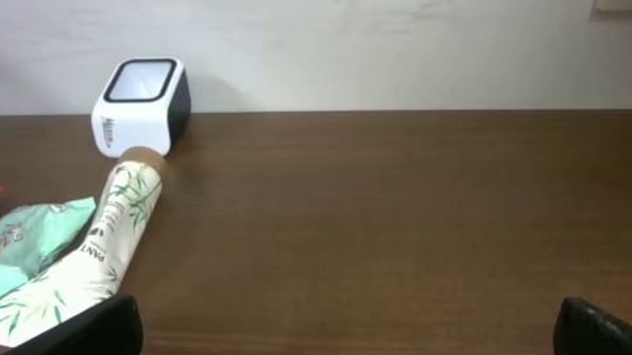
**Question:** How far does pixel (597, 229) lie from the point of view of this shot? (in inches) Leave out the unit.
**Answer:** 14.6

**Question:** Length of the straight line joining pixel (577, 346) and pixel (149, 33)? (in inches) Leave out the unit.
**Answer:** 24.6

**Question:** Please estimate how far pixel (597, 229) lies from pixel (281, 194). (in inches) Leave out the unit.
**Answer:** 11.9

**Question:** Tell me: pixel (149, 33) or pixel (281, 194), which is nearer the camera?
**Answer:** pixel (281, 194)

